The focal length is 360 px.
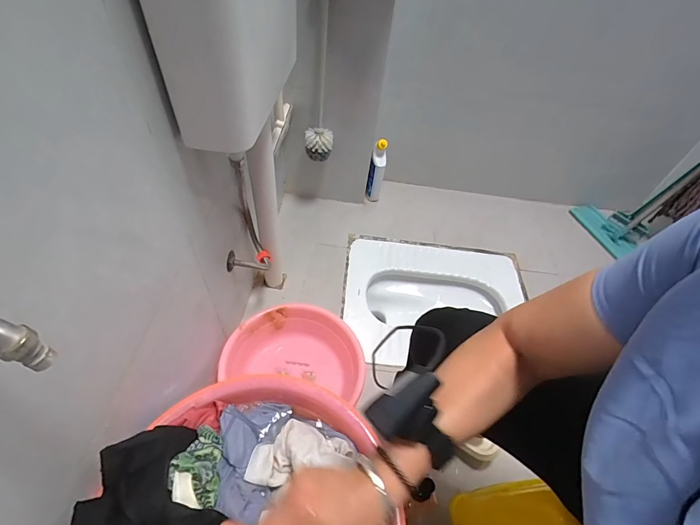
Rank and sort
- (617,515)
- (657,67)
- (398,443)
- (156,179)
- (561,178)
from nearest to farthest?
(617,515) → (398,443) → (156,179) → (657,67) → (561,178)

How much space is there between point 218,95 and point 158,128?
84 mm

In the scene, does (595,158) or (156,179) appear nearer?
(156,179)

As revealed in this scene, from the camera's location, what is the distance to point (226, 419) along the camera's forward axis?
475mm

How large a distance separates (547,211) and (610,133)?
0.32 m

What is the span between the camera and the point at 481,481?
71.5cm

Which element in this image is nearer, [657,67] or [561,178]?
[657,67]

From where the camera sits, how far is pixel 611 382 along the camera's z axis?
0.761 ft

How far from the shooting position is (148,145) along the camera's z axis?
43.3 cm

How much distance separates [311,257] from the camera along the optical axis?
1.05 m

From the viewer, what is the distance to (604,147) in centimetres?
112.7

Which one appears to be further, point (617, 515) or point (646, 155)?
point (646, 155)

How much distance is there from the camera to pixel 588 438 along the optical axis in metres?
0.24

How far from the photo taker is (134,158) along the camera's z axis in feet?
1.41

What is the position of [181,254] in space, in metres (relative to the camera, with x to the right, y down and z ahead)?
(-0.252, -0.012, 0.531)

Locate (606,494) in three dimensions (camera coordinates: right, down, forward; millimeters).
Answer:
(155, 140, 215)

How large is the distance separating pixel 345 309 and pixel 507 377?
0.65 metres

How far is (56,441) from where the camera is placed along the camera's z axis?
1.117 feet

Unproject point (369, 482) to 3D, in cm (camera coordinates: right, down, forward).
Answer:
(1.6, 18.7, 30.2)

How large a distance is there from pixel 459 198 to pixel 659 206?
614mm

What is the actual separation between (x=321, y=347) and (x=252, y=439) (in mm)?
389

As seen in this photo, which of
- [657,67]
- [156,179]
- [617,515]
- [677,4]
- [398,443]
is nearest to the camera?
[617,515]

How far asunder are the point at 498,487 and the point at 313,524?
496 mm
